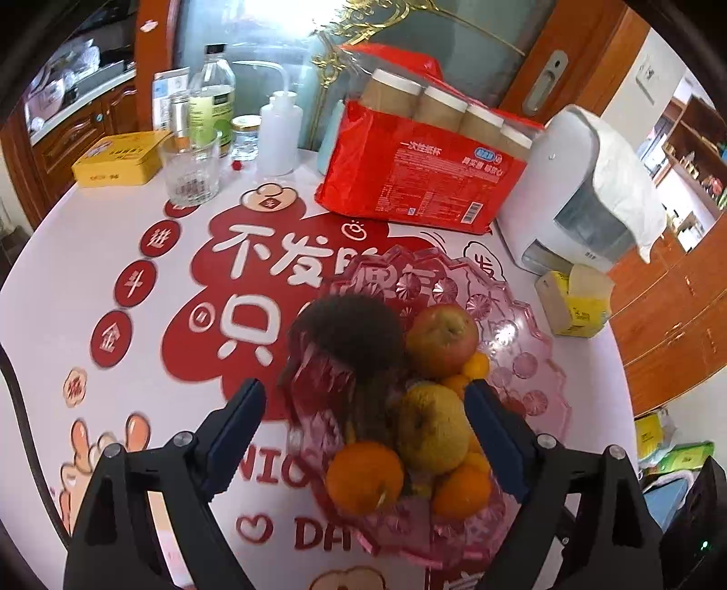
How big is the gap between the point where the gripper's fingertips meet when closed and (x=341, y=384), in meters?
0.068

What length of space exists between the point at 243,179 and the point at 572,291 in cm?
53.2

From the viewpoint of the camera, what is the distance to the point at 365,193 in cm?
32.5

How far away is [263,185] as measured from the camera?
0.355 metres

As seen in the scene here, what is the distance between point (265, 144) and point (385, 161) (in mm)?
180

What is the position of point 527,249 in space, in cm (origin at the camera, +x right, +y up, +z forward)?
(27.4, 9.6, 39.7)

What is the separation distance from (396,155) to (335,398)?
10.32 inches

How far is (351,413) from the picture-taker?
181mm

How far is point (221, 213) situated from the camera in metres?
0.307

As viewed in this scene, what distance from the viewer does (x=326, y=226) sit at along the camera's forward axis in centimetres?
34.2

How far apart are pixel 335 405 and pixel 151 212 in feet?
1.112

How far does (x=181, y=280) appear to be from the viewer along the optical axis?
0.246 metres

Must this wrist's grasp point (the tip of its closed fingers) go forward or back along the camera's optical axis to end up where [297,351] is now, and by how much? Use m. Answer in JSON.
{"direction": "forward", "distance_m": 0.046}

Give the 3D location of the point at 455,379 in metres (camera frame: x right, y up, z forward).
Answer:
(0.085, -0.064, 0.237)

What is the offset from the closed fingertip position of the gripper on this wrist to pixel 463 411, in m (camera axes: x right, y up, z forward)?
(0.075, -0.041, 0.056)

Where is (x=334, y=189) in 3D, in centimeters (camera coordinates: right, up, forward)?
(-3.5, 14.9, 32.8)

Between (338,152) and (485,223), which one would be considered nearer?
(338,152)

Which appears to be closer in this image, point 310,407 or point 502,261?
point 310,407

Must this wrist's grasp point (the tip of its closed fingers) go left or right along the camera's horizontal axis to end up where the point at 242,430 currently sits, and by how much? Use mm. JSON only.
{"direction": "left", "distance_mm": 39}

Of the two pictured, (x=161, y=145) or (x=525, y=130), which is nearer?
(x=161, y=145)

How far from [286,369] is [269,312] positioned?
0.107 m

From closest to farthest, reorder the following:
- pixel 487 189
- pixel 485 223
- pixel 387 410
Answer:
1. pixel 387 410
2. pixel 487 189
3. pixel 485 223

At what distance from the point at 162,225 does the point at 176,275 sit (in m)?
0.089

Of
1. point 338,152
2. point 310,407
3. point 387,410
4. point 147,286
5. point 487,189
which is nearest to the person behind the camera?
point 310,407

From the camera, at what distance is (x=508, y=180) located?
33.8cm

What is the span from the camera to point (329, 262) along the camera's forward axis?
0.313m

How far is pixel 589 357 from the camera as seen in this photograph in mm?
373
